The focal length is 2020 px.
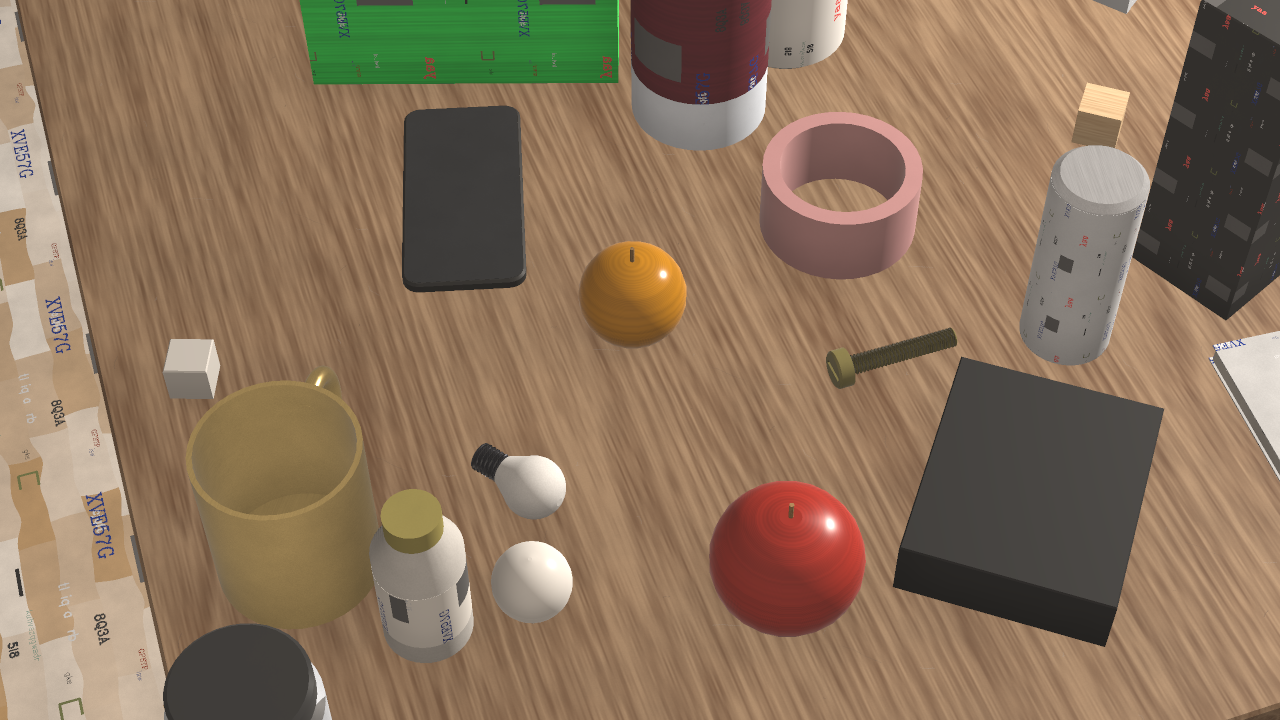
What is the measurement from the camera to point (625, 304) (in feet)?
3.775

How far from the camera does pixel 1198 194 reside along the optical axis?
45.81 inches

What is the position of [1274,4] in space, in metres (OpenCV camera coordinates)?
(0.339, -0.190, 1.079)

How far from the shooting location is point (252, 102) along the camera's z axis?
4.366ft

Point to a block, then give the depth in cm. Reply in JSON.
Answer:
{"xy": [191, 369], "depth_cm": 115.1}

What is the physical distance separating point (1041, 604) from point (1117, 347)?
0.209 metres

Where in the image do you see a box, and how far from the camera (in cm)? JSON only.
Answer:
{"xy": [1030, 501], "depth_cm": 107.4}

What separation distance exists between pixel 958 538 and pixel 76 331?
1206 mm

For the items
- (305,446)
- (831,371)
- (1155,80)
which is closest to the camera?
(305,446)

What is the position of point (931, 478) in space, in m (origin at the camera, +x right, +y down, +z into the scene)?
(0.156, 0.064, 1.084)

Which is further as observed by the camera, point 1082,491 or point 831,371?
point 831,371

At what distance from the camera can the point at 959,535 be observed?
41.74 inches

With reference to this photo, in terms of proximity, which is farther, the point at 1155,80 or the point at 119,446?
the point at 1155,80

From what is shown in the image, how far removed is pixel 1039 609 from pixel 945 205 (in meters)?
0.312

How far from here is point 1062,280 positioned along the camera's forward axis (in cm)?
112.8

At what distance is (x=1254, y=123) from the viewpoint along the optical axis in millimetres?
1101

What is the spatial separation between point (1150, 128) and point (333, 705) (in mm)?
648

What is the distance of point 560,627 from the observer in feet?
3.507

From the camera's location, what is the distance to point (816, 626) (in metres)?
1.031
